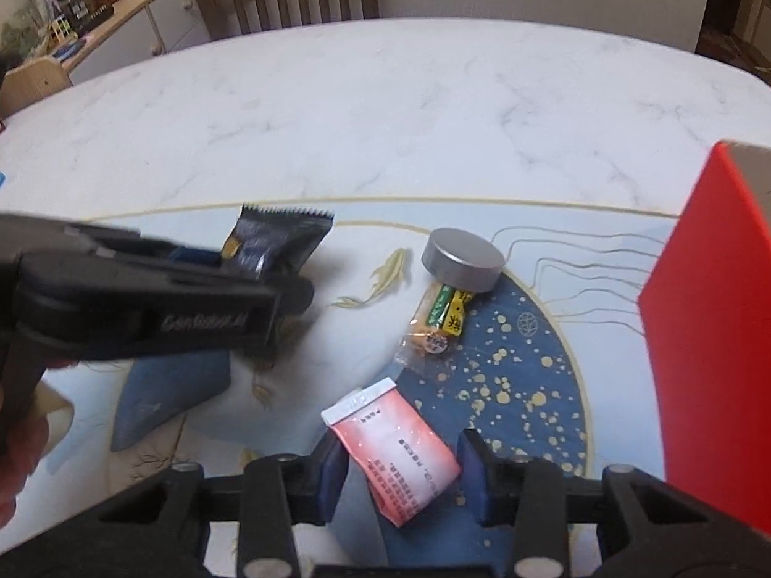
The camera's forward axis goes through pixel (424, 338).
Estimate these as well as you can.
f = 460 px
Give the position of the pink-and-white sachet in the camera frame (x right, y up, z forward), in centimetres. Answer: -0.3, -3.7, 13.1
